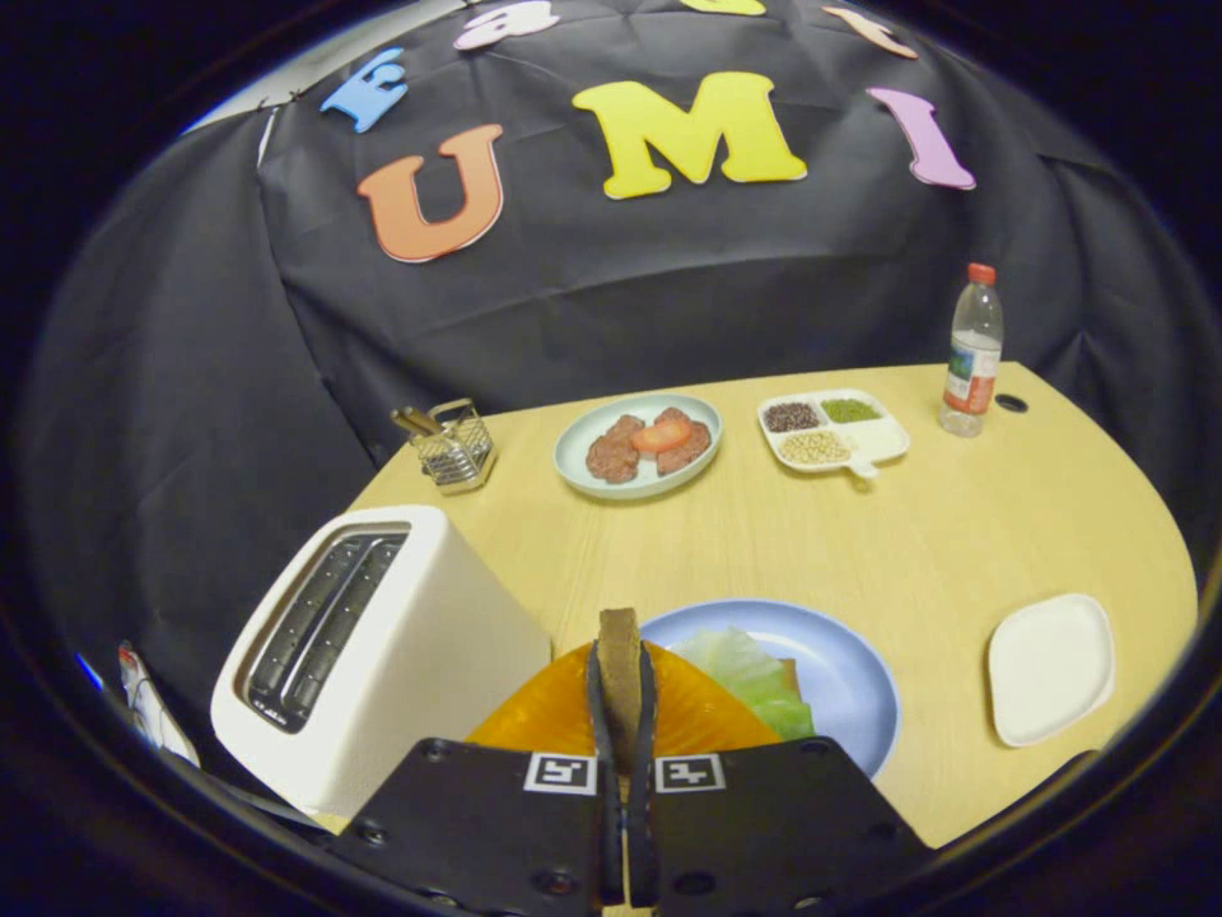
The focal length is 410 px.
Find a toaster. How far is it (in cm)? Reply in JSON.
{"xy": [388, 645], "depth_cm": 12.1}
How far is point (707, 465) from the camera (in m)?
0.440
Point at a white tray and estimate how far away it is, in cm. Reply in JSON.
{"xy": [875, 437], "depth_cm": 39.9}
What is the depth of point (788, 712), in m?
0.174
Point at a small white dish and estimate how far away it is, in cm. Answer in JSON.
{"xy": [643, 405], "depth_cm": 54.5}
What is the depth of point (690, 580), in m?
0.313
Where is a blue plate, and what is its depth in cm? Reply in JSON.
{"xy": [847, 683], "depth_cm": 19.2}
